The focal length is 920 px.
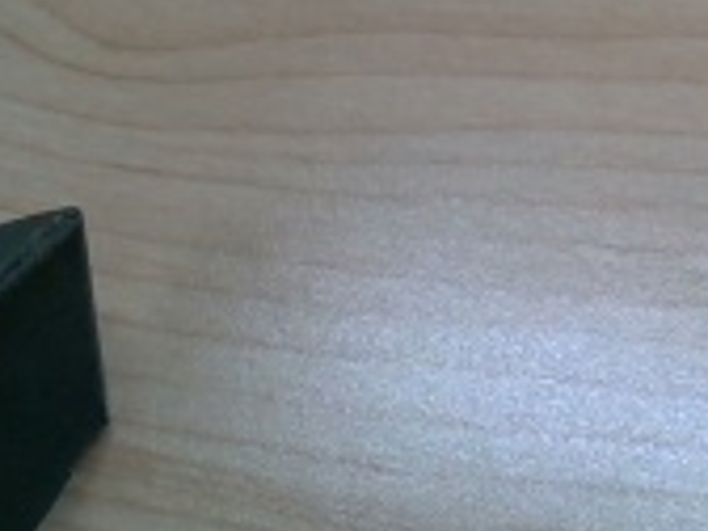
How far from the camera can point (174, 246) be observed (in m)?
0.108

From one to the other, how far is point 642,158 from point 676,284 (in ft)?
0.054

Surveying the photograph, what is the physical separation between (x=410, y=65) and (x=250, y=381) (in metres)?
0.044

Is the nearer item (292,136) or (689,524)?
(689,524)

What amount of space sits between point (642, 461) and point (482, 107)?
1.81 inches

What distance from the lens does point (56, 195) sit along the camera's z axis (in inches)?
4.44

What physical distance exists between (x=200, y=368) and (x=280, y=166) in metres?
0.026

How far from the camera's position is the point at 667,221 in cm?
10.4

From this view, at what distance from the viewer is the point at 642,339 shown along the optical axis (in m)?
0.098

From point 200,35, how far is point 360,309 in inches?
1.73

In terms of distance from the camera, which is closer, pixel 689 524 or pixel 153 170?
pixel 689 524

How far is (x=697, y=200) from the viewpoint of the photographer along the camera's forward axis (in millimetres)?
104

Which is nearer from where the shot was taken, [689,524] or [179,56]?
[689,524]

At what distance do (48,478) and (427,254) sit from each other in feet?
0.149

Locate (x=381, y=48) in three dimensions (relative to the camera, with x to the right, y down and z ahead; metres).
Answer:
(0.004, -0.028, 0.117)

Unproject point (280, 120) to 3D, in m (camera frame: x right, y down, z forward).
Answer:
(-0.009, -0.018, 0.114)

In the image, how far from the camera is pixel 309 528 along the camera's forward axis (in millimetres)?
94

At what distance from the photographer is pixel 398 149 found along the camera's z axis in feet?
0.363

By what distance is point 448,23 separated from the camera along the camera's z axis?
0.385 ft

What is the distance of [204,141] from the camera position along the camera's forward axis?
4.47 inches

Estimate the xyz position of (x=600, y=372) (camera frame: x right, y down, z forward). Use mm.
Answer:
(27, 12, 98)
